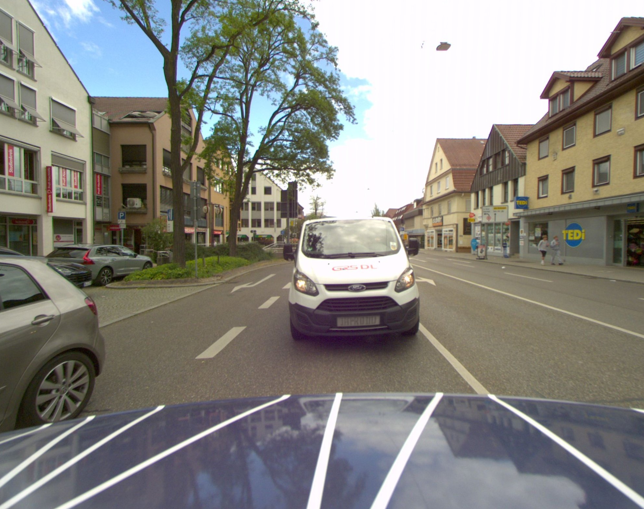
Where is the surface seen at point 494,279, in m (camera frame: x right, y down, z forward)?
(6.65, 0.97, 11.02)

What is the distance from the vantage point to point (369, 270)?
4.15 meters

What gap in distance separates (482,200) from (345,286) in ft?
94.5

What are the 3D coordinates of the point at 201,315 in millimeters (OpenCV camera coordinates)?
(-2845, 1443, 7325)

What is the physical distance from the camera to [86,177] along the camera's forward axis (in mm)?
21794

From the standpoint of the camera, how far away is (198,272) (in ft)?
43.5

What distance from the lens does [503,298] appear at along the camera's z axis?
294 inches

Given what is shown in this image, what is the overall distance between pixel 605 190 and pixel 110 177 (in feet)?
112

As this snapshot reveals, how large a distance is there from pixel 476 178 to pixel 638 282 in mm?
20703

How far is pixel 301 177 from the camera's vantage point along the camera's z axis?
68.5 ft

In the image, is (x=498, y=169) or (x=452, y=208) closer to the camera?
(x=498, y=169)

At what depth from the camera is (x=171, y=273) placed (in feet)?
40.1

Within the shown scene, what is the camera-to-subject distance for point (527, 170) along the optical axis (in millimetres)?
20676

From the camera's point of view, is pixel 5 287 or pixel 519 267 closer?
pixel 5 287

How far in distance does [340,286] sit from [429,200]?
144ft

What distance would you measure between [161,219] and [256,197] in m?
35.4

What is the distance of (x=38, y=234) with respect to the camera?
18.9 meters

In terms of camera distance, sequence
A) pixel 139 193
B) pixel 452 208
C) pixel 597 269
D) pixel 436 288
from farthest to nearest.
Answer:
1. pixel 452 208
2. pixel 139 193
3. pixel 597 269
4. pixel 436 288

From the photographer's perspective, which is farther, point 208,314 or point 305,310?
point 208,314

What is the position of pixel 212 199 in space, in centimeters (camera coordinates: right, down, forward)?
(-1305, -667, 3648)

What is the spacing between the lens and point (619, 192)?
13677 millimetres

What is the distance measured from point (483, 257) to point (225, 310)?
67.4 ft

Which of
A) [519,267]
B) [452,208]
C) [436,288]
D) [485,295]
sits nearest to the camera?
[485,295]
